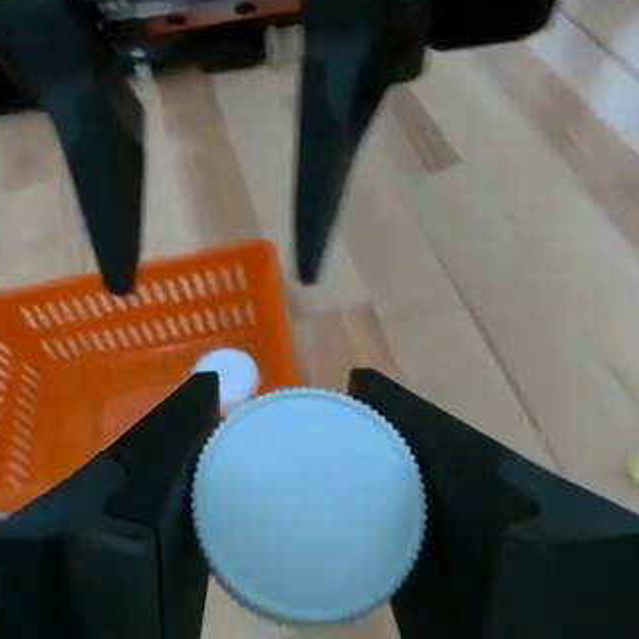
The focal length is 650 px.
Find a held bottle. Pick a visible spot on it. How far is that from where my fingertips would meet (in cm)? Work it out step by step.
Where the fingertips would meet: pixel (292, 399), depth ≈ 11.0 cm
Held bottle: pixel (310, 507), depth ≈ 7.0 cm
Ahead = object depth - fingertip depth = 7.0 - 11.0 = -4.0 cm
Right of the fingertips ≈ -0.2 cm
Down from the fingertips ≈ 0.5 cm
Straight-line distance = √(ahead² + right² + down²) = √((-4.0)² + (-0.2)² + 0.5²) = 4.0 cm
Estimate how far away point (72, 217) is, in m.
0.441
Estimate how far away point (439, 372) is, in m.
0.310
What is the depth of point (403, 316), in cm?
33.4
